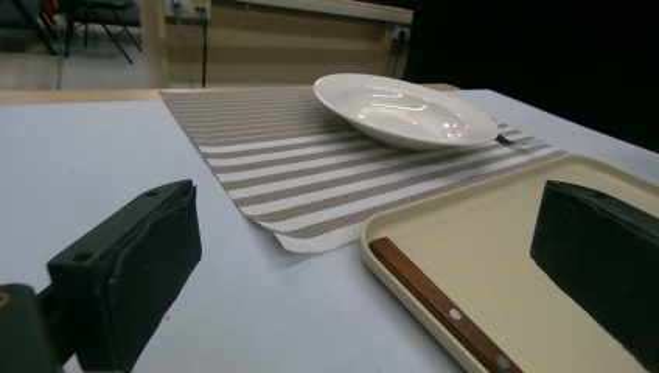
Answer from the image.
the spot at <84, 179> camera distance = 0.228 m
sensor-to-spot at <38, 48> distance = 2.624 m
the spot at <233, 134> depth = 0.326 m
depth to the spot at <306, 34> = 1.662 m
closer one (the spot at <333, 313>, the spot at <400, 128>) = The spot at <333, 313>
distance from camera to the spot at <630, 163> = 0.461 m
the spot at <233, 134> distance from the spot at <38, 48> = 3.336 m
